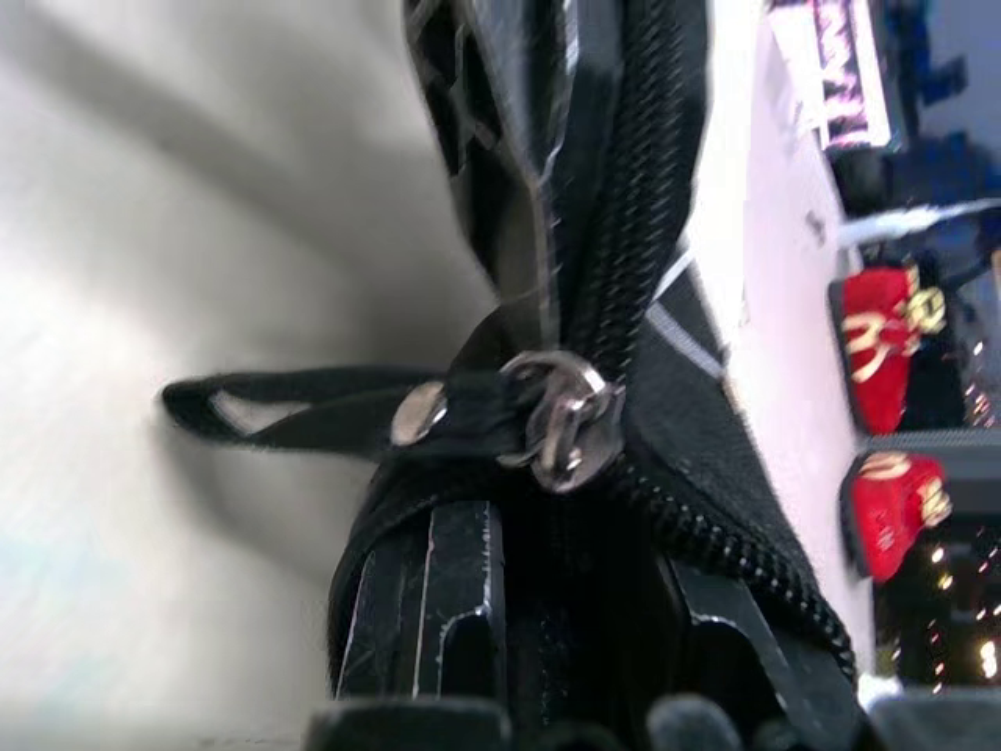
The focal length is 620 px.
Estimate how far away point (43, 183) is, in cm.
10.5
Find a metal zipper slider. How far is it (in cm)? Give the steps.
Pixel: (574, 423)
Endpoints: (560, 492), (562, 351)
Size in the image = sqrt((562 - 560)^2 + (492 - 351)^2) = 141 px
True size ≈ 1.5 cm
Depth = focal length * true size / size in the image = 620 * 1.5 / 141 = 6.6 cm
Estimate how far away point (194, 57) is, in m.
0.13
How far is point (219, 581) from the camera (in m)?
0.12
